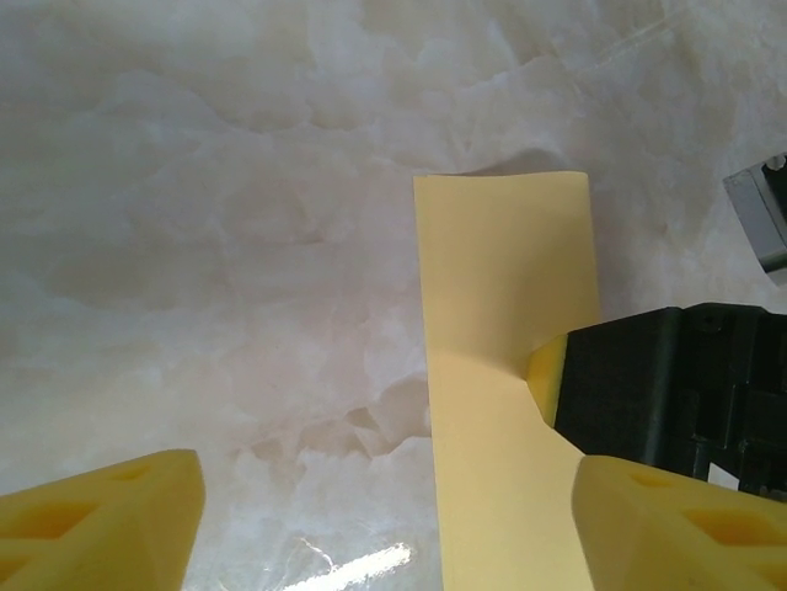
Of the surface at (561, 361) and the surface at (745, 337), the surface at (561, 361) is lower.
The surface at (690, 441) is 0.084 meters above the table.
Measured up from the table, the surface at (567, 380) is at 0.046 meters.
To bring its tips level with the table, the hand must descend 0.084 meters.
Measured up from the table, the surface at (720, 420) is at 0.091 meters.
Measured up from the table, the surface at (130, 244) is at 0.000 meters.
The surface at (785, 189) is 0.095 meters above the table.
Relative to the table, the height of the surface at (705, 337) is 0.086 meters.
